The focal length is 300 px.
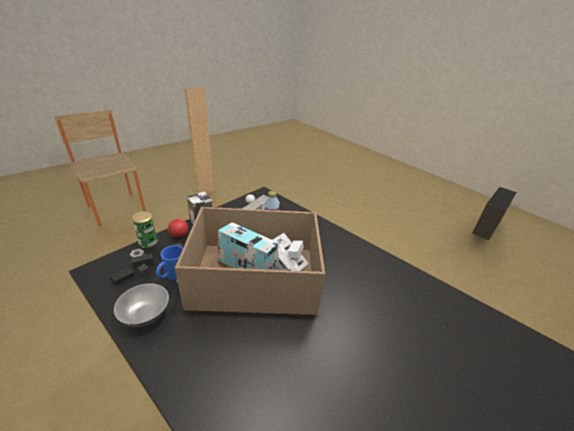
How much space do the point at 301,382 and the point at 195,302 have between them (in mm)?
368

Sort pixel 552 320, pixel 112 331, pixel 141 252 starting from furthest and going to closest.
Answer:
pixel 552 320, pixel 141 252, pixel 112 331

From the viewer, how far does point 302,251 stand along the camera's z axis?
1.143m

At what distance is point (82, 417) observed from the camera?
143.9cm

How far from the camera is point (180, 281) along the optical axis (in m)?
0.833

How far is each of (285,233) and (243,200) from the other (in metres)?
0.399

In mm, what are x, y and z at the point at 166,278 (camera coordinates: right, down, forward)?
(-396, 208, 997)

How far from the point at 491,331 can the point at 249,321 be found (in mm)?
713

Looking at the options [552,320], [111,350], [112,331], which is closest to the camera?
[112,331]

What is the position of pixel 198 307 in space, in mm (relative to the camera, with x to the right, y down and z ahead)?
(-260, 271, 893)

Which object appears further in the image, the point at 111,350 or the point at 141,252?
the point at 111,350

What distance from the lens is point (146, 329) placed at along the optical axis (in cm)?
84.0

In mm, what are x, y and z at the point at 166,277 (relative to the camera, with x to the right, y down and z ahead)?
(-399, 203, 1003)

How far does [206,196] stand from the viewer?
1.213m

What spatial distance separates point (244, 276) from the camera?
32.37 inches

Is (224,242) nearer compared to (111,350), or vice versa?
(224,242)

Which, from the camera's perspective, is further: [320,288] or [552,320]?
[552,320]

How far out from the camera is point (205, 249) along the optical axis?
112.3 cm

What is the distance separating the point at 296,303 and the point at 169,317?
0.367 metres

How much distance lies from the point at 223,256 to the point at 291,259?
213 mm

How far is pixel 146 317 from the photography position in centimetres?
86.6

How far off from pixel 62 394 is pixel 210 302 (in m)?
1.278

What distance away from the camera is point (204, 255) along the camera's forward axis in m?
1.095
